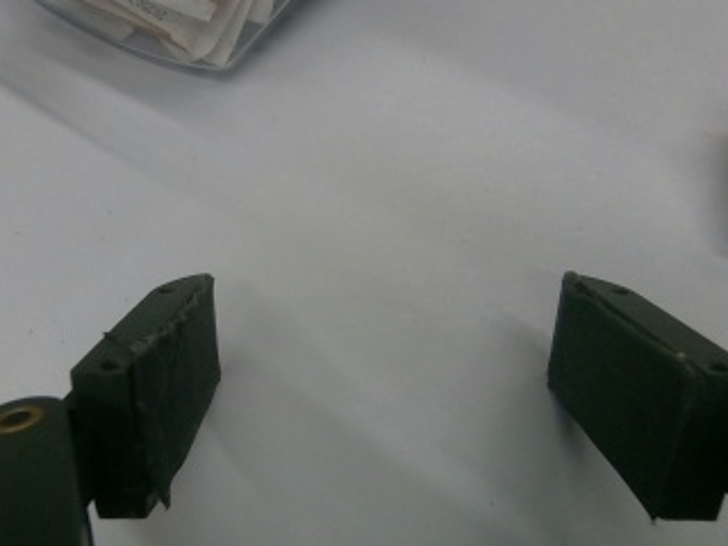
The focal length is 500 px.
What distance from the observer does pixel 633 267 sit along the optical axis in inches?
4.81

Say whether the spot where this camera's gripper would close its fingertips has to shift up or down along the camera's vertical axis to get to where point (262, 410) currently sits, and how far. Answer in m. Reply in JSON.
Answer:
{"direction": "down", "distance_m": 0.023}

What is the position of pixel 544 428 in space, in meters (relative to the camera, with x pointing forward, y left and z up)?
(0.105, -0.037, -0.032)

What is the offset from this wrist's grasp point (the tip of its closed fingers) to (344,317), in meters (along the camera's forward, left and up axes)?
(0.001, 0.007, -0.004)

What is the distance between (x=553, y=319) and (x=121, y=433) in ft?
0.303

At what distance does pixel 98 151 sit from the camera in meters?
0.133

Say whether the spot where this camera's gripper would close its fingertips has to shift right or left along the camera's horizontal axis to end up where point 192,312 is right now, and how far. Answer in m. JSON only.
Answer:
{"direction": "left", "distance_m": 0.031}

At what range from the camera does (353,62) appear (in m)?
0.151

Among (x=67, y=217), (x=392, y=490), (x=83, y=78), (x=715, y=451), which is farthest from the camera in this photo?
(x=83, y=78)

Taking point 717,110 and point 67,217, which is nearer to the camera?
point 67,217

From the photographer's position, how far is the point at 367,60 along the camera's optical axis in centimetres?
15.1

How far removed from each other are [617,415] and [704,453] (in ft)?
0.039

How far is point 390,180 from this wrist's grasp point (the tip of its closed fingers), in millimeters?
36

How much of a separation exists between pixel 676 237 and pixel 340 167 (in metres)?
0.087

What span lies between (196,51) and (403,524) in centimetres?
12.9

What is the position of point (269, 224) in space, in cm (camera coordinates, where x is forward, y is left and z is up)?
(12.4, 2.4, 1.2)

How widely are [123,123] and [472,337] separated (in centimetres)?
11.2

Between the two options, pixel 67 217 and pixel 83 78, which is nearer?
pixel 67 217

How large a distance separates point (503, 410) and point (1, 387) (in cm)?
10.9

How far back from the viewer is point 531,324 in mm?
115

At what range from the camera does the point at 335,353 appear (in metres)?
0.110

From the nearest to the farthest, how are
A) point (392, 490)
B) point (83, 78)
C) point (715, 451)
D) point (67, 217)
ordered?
point (715, 451) → point (392, 490) → point (67, 217) → point (83, 78)

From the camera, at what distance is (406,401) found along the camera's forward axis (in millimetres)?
106

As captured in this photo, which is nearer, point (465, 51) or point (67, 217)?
point (67, 217)

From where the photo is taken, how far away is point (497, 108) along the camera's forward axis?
14.4 cm

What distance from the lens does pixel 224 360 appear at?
10.9cm

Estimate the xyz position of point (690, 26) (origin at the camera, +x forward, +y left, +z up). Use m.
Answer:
(0.164, -0.105, 0.080)
